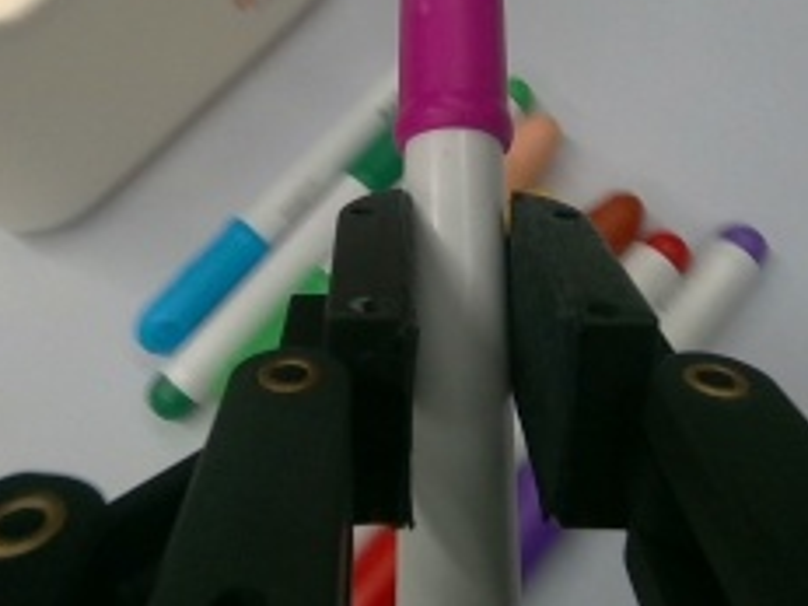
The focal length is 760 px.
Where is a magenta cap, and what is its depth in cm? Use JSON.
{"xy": [449, 82], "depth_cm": 11.6}
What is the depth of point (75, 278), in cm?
25.5
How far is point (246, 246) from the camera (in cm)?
23.4
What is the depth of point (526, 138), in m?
0.23
